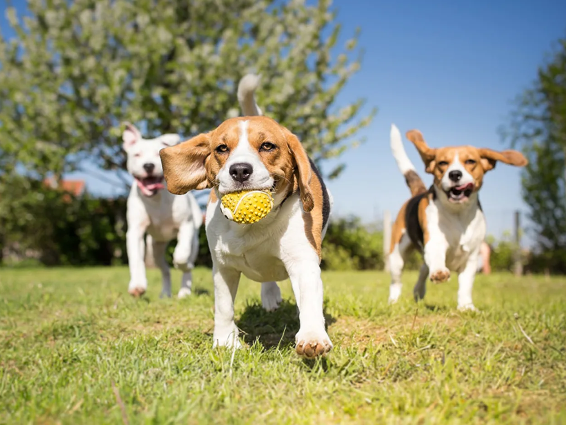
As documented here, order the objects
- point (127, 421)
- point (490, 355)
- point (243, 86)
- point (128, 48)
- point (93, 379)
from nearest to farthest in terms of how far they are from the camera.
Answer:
point (127, 421) < point (93, 379) < point (490, 355) < point (243, 86) < point (128, 48)

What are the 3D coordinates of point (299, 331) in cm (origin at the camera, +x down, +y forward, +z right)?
(63, 274, 8)

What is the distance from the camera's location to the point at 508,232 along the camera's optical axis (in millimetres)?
17541

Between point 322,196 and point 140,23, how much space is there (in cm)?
1278

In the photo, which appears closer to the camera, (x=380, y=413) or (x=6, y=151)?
(x=380, y=413)

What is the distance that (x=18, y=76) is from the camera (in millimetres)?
15829

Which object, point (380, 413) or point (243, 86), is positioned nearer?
point (380, 413)

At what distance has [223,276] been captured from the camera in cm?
332

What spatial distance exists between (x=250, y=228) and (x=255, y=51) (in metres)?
12.8

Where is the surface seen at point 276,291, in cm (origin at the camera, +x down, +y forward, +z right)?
(68, 446, -6)

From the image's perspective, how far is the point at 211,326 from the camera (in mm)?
4006

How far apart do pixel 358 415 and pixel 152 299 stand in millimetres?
4087

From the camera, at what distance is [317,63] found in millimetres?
16945

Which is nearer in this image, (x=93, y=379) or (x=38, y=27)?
(x=93, y=379)

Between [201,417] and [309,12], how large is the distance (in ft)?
52.6

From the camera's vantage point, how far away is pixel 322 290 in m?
2.96

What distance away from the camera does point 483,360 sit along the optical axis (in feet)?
9.83

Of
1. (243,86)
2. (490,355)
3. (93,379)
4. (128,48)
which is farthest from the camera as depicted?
(128,48)

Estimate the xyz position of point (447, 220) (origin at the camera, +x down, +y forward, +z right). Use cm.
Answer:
(8, 506, 157)

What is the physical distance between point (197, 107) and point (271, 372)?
12.9 meters

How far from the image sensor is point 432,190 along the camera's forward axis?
532 centimetres

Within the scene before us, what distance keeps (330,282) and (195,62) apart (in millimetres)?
8361

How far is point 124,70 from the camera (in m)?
14.1
